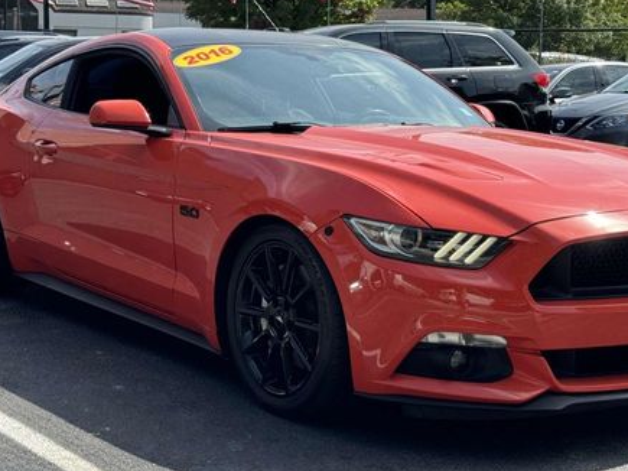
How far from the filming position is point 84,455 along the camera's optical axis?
12.9ft

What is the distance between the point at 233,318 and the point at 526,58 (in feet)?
29.2

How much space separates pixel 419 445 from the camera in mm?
4056

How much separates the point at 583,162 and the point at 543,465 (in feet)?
4.06

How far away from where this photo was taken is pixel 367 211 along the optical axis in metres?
3.90

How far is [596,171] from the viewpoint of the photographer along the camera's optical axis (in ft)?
14.0

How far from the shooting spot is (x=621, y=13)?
51.2m

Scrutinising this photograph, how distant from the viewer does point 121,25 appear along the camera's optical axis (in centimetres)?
6667

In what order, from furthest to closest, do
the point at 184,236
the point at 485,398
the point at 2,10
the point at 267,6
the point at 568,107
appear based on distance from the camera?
the point at 2,10
the point at 267,6
the point at 568,107
the point at 184,236
the point at 485,398

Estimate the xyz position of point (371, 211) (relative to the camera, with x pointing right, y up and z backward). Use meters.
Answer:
(0.20, 0.08, -3.89)

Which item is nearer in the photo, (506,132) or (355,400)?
(355,400)

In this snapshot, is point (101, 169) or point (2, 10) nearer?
point (101, 169)

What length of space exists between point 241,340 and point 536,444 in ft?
3.92

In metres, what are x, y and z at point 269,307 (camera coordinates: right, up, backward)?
(-0.17, -0.27, -4.29)

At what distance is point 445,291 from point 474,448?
0.67 metres

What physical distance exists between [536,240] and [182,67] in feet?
6.81

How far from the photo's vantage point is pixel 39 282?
5.86m

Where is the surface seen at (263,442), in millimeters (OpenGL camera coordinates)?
(-181, -742, -4059)

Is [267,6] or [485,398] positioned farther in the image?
[267,6]

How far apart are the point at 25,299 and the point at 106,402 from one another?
2054mm

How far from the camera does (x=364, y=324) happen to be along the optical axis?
388 centimetres

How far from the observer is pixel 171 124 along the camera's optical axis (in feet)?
16.4

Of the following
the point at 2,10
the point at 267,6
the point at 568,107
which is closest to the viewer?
the point at 568,107
